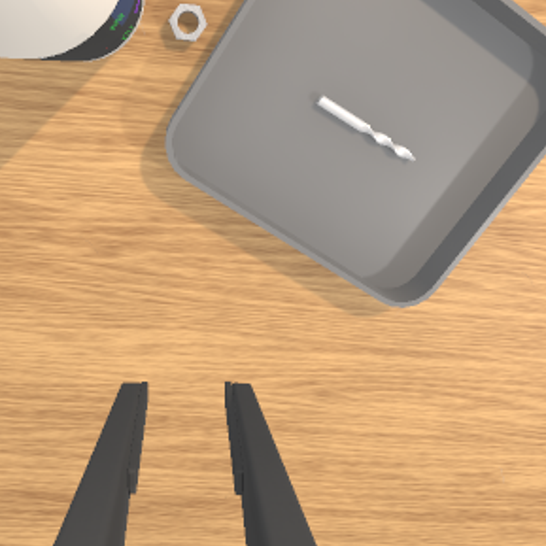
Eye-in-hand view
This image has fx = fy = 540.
What's the distance from my viewpoint to the tray at 395,72?
(A) 5.6 inches
(B) 11.0 inches
-> (B)
distance from the tray at 395,72 to the nut at 187,10?
(A) 4.3 inches
(B) 2.4 inches
-> (A)
Depth of the nut at 187,10 from the viewer?
(A) 17.2 inches
(B) 9.6 inches
-> (B)
Depth of pixel 101,108 from the viewer?
(A) 10.2 inches
(B) 5.2 inches
-> (A)
what is distance between pixel 191,248 and pixel 418,144
(A) 5.2 inches
(B) 8.4 inches
(C) 3.2 inches
-> (A)
what is distance of pixel 418,144 to the camera
(A) 2.8 inches
(B) 1.4 inches
(C) 11.6 inches
(D) 5.7 inches
-> (C)
Could you estimate how far pixel 76,465 is from the camera?
(A) 28.3 inches
(B) 13.1 inches
-> (B)
how far away is pixel 159,371 from the camera in this shot
(A) 12.6 inches
(B) 34.1 inches
(C) 20.7 inches
(D) 7.7 inches
-> (A)
